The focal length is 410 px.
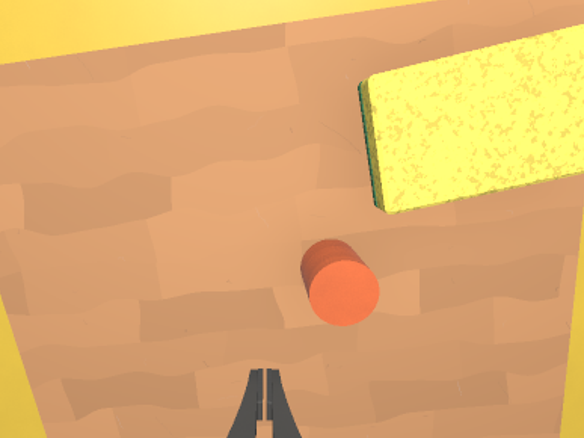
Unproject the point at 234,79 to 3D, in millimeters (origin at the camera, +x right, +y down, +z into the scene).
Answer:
(-32, -72, 222)

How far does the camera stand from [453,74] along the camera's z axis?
208 millimetres

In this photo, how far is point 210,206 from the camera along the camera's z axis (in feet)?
0.77

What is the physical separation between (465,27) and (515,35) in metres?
0.03

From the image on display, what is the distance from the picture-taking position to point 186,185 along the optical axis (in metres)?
0.23

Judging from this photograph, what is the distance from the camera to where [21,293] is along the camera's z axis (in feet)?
0.76

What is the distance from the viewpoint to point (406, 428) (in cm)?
27.2

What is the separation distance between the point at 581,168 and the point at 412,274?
96 mm

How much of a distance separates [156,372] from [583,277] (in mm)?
271

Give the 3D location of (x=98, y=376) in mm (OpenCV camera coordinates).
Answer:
(-128, 105, 247)

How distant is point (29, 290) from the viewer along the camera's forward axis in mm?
233

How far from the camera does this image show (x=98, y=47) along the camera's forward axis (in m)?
0.21

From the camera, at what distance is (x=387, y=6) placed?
0.733 ft
